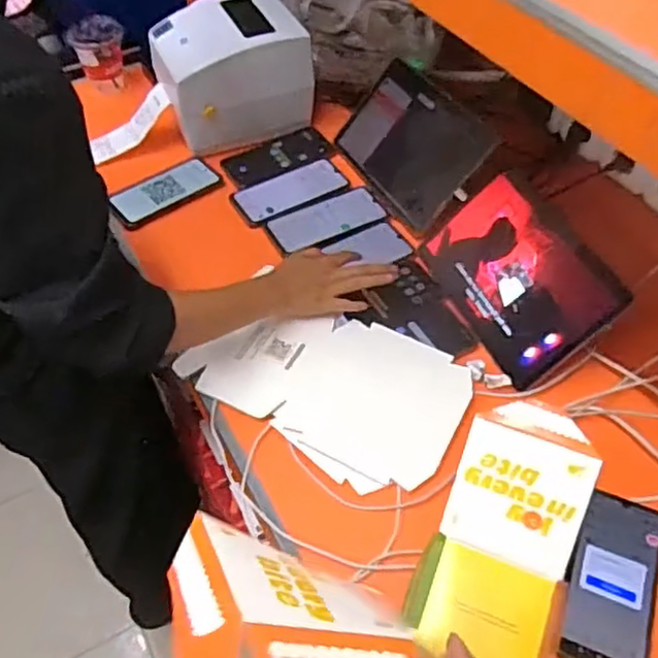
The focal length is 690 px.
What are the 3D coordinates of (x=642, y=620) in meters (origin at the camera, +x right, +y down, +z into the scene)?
(0.287, 0.267, 0.650)

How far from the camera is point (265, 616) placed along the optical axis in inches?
14.04

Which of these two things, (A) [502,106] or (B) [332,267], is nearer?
(B) [332,267]

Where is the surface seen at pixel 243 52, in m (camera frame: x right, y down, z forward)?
(-0.129, -0.420, 1.030)

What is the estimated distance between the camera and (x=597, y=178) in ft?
3.303

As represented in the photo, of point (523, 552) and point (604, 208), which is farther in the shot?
point (604, 208)

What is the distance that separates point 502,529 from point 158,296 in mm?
384

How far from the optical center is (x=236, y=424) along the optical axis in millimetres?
788

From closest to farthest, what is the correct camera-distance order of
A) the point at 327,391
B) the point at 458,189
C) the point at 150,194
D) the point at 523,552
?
1. the point at 523,552
2. the point at 327,391
3. the point at 458,189
4. the point at 150,194

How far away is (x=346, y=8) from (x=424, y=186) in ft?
1.458

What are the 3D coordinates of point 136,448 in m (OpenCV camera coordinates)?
(-0.277, 0.171, 1.001)

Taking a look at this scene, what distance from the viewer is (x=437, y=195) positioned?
1.013 m

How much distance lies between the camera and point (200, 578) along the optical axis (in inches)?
15.14

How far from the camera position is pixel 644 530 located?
2.315ft

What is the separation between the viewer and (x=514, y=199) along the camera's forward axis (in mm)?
884

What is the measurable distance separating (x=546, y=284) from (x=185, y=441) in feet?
1.823

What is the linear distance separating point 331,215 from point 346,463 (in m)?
0.410

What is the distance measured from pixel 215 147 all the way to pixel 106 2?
398mm

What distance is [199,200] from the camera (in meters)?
1.060

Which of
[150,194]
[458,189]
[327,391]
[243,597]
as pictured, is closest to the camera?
[243,597]

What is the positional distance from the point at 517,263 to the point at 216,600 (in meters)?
0.612

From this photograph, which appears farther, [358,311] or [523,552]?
[358,311]

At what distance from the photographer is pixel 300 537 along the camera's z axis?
0.715 m
